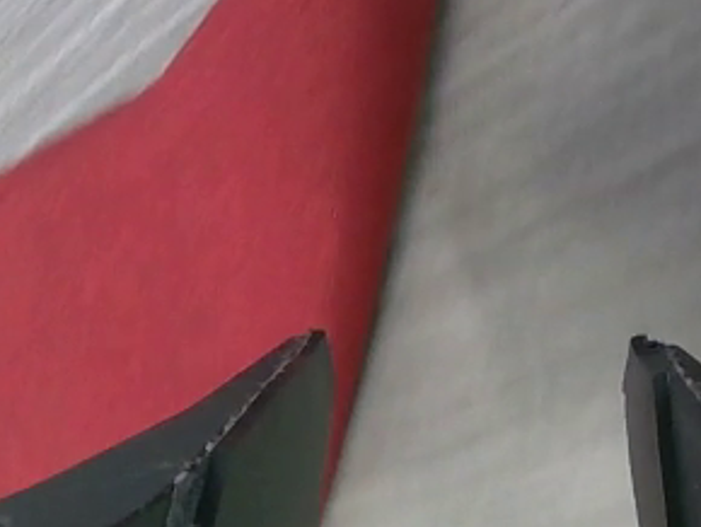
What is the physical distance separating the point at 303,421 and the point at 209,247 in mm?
94

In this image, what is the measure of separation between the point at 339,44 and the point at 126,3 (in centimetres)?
6.9

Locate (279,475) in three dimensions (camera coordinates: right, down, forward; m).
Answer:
(-0.008, 0.026, 0.120)

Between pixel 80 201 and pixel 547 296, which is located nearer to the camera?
pixel 547 296

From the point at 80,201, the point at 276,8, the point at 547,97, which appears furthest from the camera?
the point at 80,201

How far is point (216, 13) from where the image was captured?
202 mm

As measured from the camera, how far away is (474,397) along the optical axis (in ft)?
0.627

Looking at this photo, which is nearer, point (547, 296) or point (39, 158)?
point (547, 296)

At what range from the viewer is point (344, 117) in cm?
18.6

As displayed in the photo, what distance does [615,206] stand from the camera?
6.46 inches

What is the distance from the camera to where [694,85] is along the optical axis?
0.495ft

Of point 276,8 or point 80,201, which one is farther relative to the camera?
point 80,201

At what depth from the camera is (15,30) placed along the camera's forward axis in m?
0.253

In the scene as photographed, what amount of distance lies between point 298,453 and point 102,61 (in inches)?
5.45

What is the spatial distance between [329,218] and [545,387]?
0.180ft

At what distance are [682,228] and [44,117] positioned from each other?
0.551 ft

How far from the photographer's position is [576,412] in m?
0.178

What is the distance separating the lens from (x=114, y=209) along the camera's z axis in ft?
0.782

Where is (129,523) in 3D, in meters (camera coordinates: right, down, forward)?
(-0.017, 0.021, 0.079)

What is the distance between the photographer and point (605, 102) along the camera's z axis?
0.161 meters

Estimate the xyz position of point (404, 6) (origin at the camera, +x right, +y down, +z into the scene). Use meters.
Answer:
(0.010, -0.047, 0.175)

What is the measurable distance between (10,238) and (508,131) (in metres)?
0.153

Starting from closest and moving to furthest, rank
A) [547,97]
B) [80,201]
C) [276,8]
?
1. [547,97]
2. [276,8]
3. [80,201]
